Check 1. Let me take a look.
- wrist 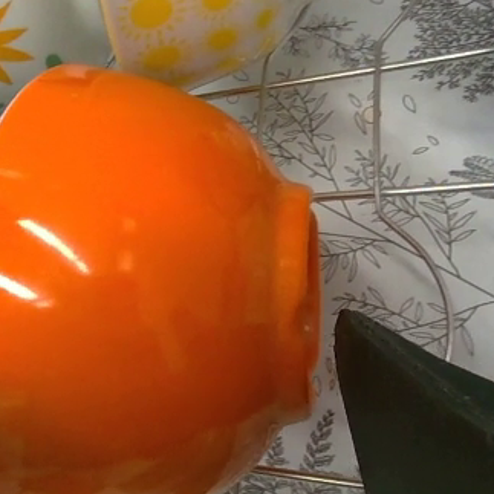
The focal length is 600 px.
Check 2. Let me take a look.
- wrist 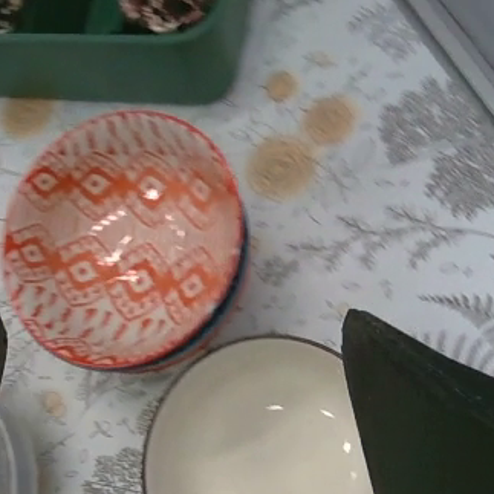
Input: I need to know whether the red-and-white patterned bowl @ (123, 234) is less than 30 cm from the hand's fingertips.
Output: Yes
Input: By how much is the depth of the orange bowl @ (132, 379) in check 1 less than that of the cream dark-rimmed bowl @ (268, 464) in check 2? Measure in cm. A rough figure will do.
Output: 19 cm
